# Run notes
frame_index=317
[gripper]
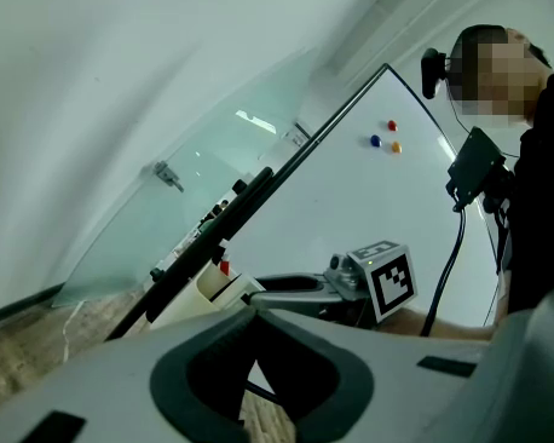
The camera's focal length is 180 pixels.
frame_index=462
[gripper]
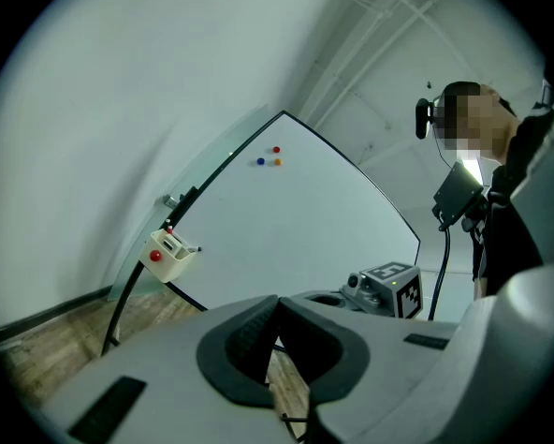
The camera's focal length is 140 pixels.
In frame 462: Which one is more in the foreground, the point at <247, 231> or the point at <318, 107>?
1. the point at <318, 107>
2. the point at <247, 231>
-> 2.
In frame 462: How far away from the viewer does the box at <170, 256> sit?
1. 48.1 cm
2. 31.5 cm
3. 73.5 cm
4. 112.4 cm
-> 2.
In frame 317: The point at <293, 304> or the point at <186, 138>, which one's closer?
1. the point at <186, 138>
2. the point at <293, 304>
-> 2.
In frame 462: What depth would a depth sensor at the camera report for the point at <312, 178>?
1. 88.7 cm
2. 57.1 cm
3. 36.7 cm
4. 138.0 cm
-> 2.
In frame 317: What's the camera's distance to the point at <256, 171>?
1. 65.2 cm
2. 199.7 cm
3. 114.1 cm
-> 2.
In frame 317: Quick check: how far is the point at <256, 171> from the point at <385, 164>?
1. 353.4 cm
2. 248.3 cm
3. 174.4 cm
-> 3.
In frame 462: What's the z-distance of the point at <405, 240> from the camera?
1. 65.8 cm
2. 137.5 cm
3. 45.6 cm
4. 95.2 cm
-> 1.
